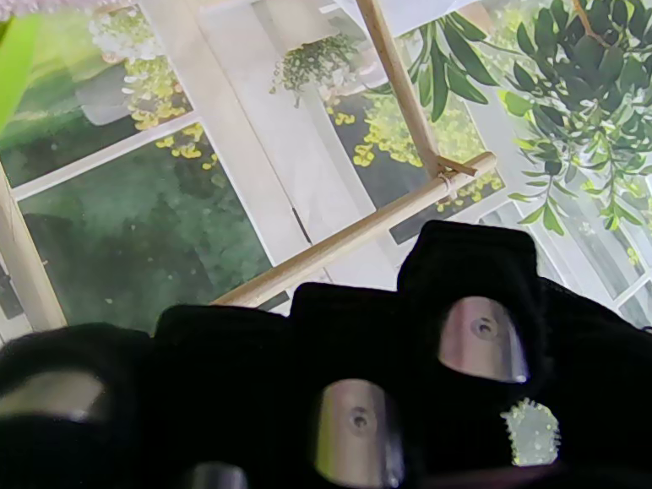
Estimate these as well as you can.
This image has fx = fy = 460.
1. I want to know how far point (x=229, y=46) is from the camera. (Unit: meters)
0.479 m
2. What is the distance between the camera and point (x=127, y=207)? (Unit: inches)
17.6 in
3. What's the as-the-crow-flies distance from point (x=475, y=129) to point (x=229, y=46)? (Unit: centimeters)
30.7 cm
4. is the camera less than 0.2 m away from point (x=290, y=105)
no
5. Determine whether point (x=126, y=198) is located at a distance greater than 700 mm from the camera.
no
